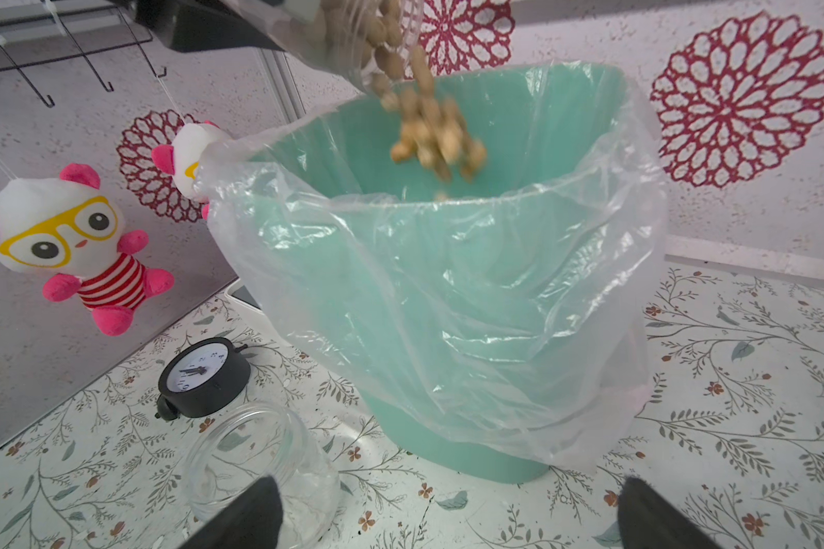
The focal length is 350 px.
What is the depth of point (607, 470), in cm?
30.0
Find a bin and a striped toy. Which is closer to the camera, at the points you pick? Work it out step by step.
Bin: pixel (442, 331), depth: about 15.6 cm
Striped toy: pixel (61, 235), depth: about 41.7 cm
Comparison: 15.6 < 41.7
Answer: bin
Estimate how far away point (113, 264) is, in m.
0.474
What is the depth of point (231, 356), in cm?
43.0
